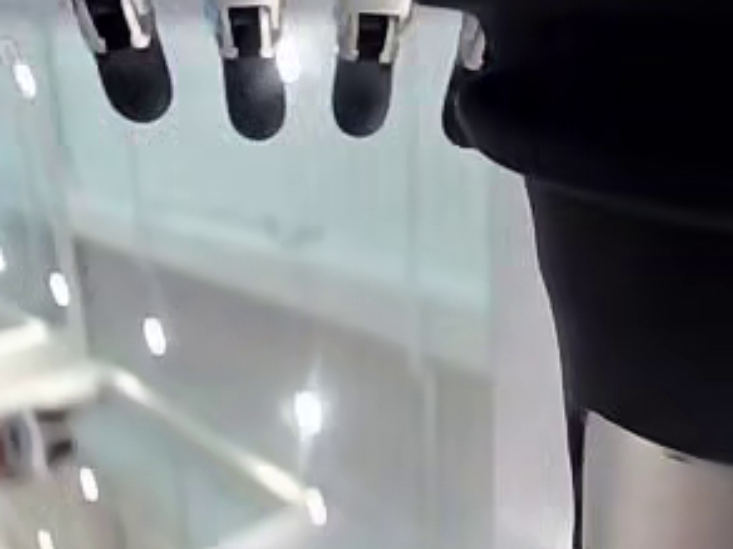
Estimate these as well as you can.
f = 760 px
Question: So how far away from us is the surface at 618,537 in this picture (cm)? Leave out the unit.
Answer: 8.6

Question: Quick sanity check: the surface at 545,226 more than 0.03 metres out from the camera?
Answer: Yes.

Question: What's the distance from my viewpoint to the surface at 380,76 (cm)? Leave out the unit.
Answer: 18.1

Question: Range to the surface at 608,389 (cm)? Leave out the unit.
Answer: 8.0

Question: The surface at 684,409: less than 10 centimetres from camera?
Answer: Yes.

